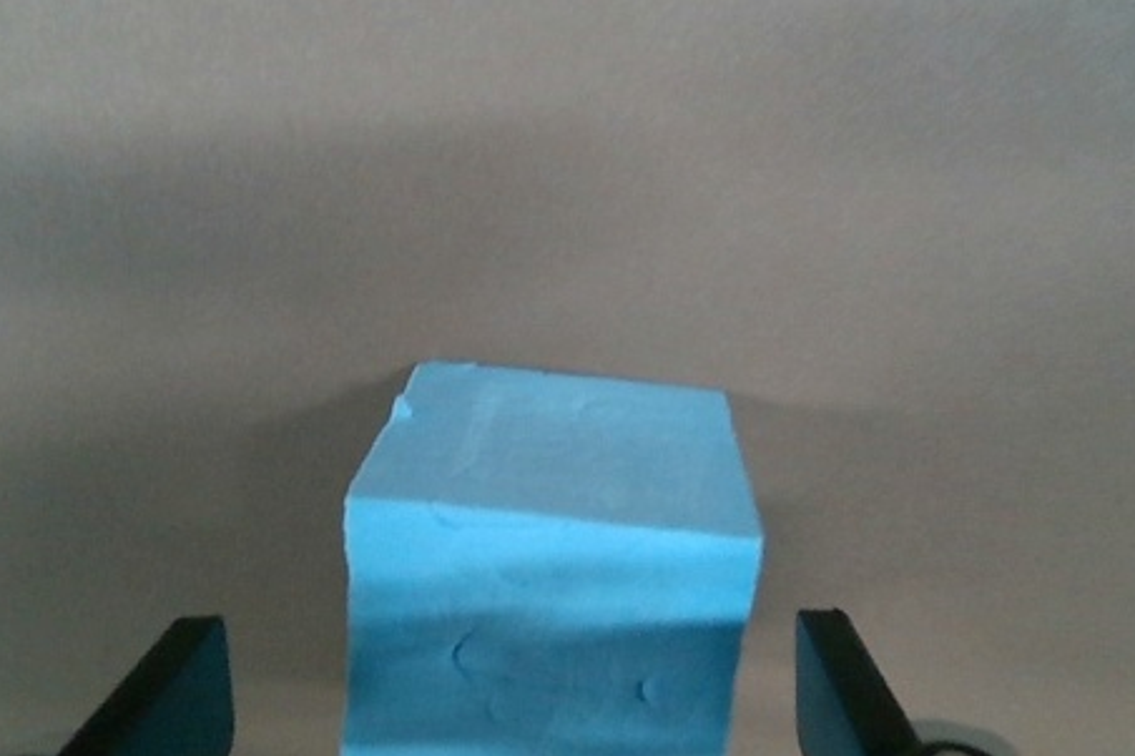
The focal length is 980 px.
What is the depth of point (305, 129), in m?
0.18
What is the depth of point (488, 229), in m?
0.19
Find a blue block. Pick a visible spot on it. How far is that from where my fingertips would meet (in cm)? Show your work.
Where the fingertips would meet: at (514, 634), depth ≈ 16.4 cm
Blue block: at (553, 533), depth ≈ 13.6 cm
Forward = object depth - fingertip depth = 13.6 - 16.4 = -2.8 cm
Right of the fingertips ≈ 0.7 cm
Down from the fingertips ≈ -2.4 cm
Distance = √(forward² + right² + down²) = √((-2.8)² + 0.7² + (-2.4)²) = 3.8 cm
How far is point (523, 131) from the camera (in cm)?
18.3
